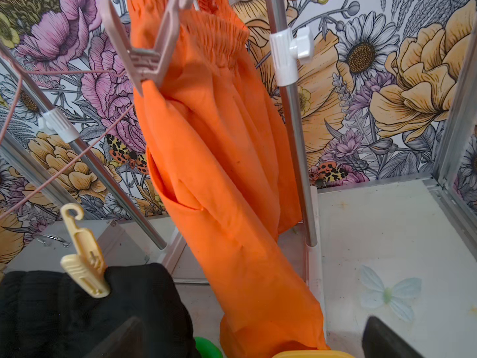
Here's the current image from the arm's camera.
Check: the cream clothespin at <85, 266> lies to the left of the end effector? yes
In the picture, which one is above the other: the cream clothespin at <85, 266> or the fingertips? the cream clothespin at <85, 266>
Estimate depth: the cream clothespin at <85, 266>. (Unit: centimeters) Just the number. 17.6
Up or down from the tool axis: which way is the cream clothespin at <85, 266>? down
